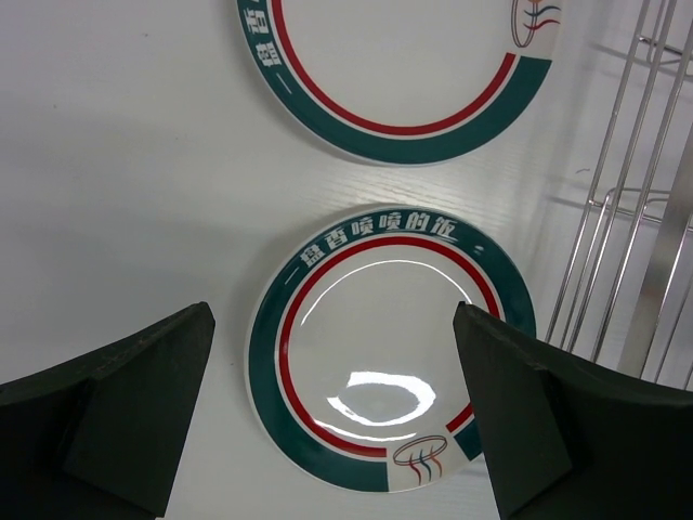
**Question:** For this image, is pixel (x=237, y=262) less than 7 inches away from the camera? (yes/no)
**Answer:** no

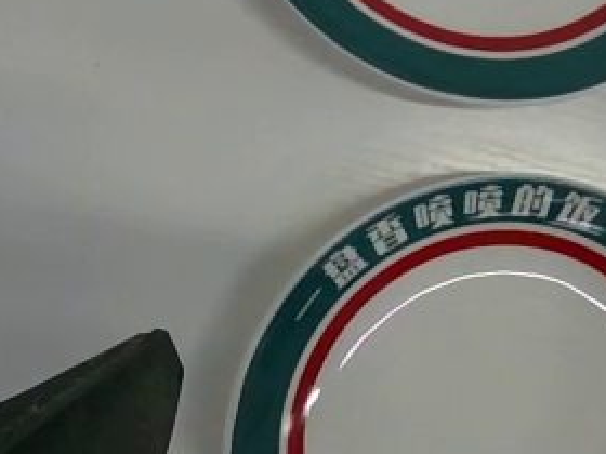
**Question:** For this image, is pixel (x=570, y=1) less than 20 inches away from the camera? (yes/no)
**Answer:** yes

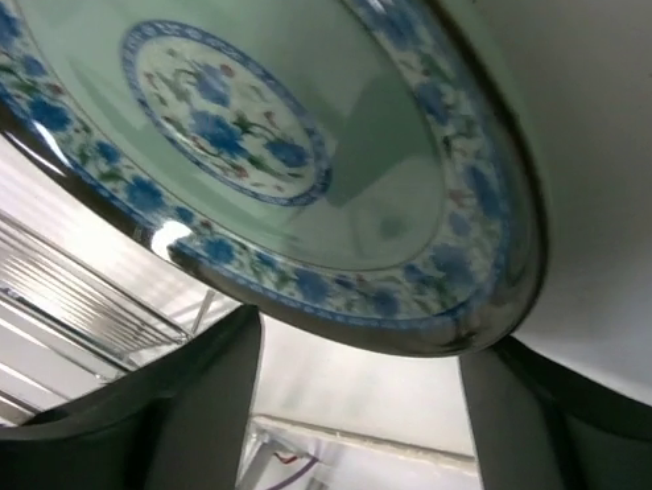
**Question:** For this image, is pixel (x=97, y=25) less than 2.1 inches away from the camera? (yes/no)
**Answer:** no

